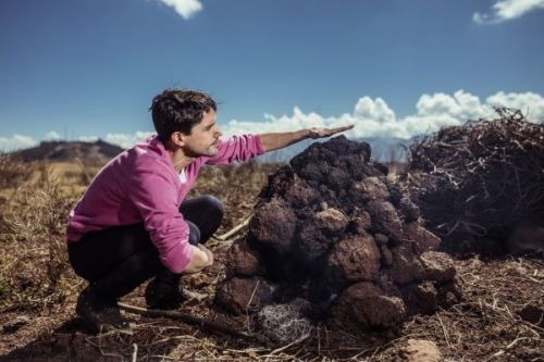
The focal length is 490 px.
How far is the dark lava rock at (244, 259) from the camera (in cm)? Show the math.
Endpoints: (244, 236), (244, 276)
Physical size ~ 26.5 cm
Apparent size = 276 - 236 = 40 px
Distance from the camera = focal length * physical size / apparent size = 490 * 26.5 / 40 = 324.6 cm
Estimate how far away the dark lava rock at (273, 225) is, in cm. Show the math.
Endpoints: (255, 211), (294, 235)
Physical size ~ 29.1 cm
Apparent size = sqrt((294 - 255)**2 + (235 - 211)**2) = 46 px
Distance from the camera = focal length * physical size / apparent size = 490 * 29.1 / 46 = 310.0 cm
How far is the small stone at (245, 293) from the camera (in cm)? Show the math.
Endpoints: (214, 294), (272, 296)
Physical size ~ 37.4 cm
Apparent size = sqrt((272 - 214)**2 + (296 - 294)**2) = 58 px
Distance from the camera = focal length * physical size / apparent size = 490 * 37.4 / 58 = 316.0 cm
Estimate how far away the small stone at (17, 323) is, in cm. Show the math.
Endpoints: (1, 332), (28, 316)
Physical size ~ 20.7 cm
Apparent size = sqrt((28 - 1)**2 + (332 - 316)**2) = 31 px
Distance from the camera = focal length * physical size / apparent size = 490 * 20.7 / 31 = 327.2 cm
